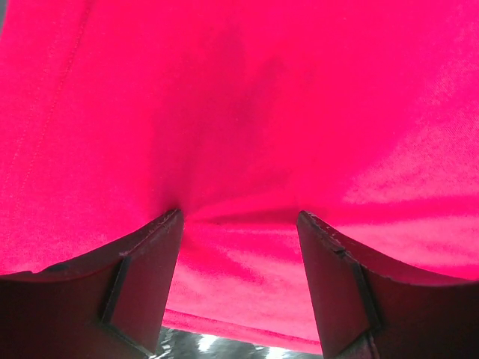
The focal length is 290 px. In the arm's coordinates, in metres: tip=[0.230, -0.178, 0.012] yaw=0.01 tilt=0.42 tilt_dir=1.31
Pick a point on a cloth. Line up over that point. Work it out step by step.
Cloth: at (247, 97)
Going straight down, the gripper lands at: (236, 220)
Gap right in the picture ≈ 0.005 m
Gap up in the picture ≈ 0.061 m
Picture right, in the arm's axes = (cos(yaw), sin(yaw)) = (cos(0.01), sin(0.01)) = (1.000, 0.010)
Picture up, in the arm's axes = (-sin(yaw), cos(yaw)) = (-0.010, 1.000)
Move = gap right × picture right + gap up × picture up = 0.005 × (1.000, 0.010) + 0.061 × (-0.010, 1.000) = (0.004, 0.061) m
Goal = tip + move = (0.230, -0.178) + (0.004, 0.061) = (0.234, -0.117) m
Distance to move = √(0.004² + 0.061²) = 0.061 m
Lined up to begin with (within 0.02 m)? 0.061 ≥ 0.02, so no
